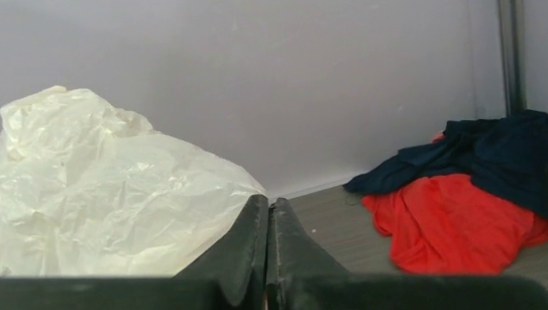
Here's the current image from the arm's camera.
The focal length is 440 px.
1. the camera and the surface at (353, 32) less than 50 in apart?
yes
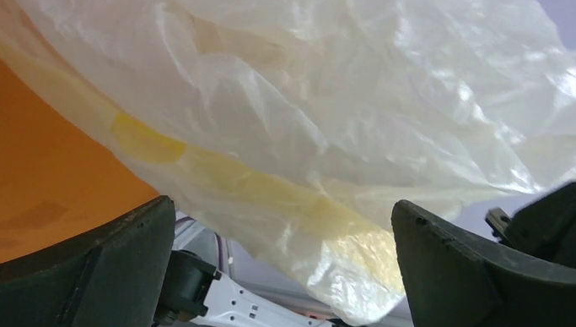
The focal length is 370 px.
2. the camera and the surface at (408, 137) less than 7.1 in apart?
yes
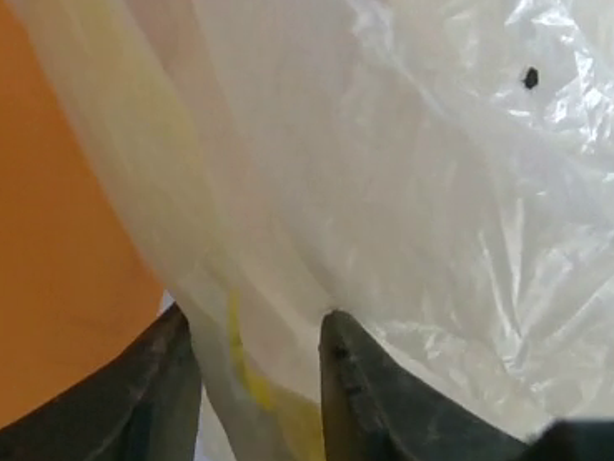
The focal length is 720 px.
3. the camera and the surface at (441, 420) less than 8.3 in apart?
yes
